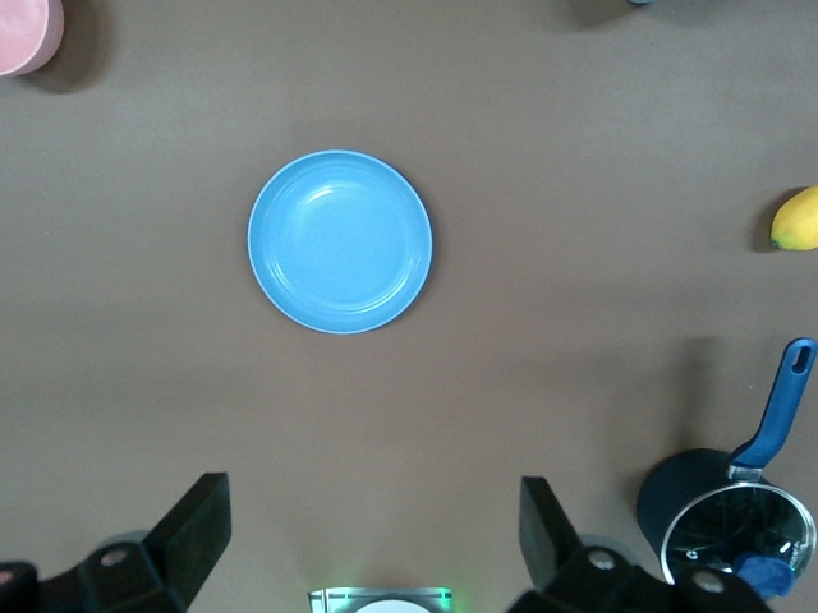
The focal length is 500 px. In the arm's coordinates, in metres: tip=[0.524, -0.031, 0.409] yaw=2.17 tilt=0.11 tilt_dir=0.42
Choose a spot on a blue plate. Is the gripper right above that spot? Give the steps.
Blue plate: pixel (339, 233)
Spot straight below the gripper: (406, 280)
Gap right in the image ≈ -0.073 m
Gap up in the image ≈ 0.054 m
Image right, in the arm's axes = (cos(yaw), sin(yaw)) = (cos(2.17), sin(2.17)) = (-0.564, 0.826)
Image up, in the arm's axes = (-sin(yaw), cos(yaw)) = (-0.826, -0.564)
Move = gap right × image right + gap up × image up = -0.073 × (-0.564, 0.826) + 0.054 × (-0.826, -0.564) = (-0.003, -0.091) m
New position = tip + move = (0.524, -0.031) + (-0.003, -0.091) = (0.521, -0.122) m
Length of the move = √((-0.003)² + (-0.091)²) = 0.091 m
Lined up (within 0.02 m)? 0.091 ≥ 0.02, so no
